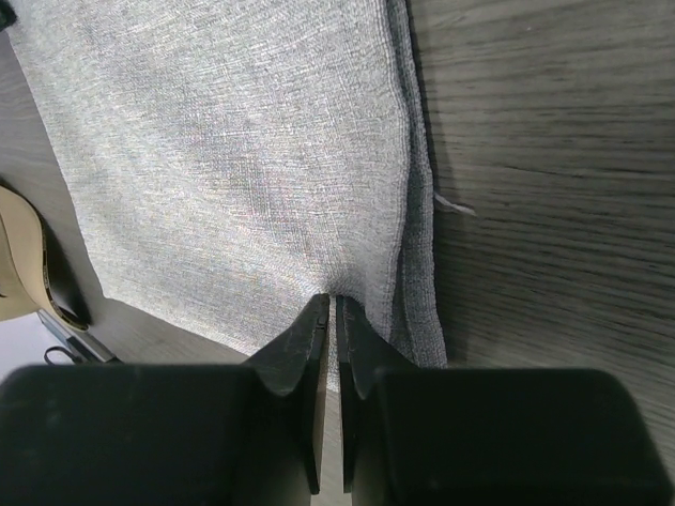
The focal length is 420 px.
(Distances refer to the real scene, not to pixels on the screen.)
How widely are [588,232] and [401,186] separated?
43 millimetres

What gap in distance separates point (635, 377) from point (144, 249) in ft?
0.75

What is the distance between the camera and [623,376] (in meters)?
0.10

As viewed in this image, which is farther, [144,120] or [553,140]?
[144,120]

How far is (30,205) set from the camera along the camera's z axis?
1.365ft

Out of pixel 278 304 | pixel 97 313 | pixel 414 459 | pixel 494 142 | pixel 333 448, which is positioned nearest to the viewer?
pixel 414 459

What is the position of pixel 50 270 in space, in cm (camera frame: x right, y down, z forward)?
(-33.9, 2.0, 49.2)

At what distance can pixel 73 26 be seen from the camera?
0.636 feet

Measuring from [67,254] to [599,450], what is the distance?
0.47 meters

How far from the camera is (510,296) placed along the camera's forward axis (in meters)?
0.11

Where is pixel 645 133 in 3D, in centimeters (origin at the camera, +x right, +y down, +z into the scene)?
(5.5, -2.1, 7.4)

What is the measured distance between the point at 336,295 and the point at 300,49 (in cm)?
7.7

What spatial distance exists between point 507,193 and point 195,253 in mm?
150

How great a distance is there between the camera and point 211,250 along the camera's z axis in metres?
0.19

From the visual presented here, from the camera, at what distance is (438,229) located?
112 mm

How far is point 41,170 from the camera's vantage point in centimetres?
34.0

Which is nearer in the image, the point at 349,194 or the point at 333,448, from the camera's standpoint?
the point at 349,194

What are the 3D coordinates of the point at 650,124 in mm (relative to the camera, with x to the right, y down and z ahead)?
(55, -23, 73)

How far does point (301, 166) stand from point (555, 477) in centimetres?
11.5

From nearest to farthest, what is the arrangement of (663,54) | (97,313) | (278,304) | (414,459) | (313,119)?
(414,459)
(663,54)
(313,119)
(278,304)
(97,313)

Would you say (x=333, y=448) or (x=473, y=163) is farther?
(x=333, y=448)

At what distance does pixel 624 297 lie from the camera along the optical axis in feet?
0.29

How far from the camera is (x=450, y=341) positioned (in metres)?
0.13
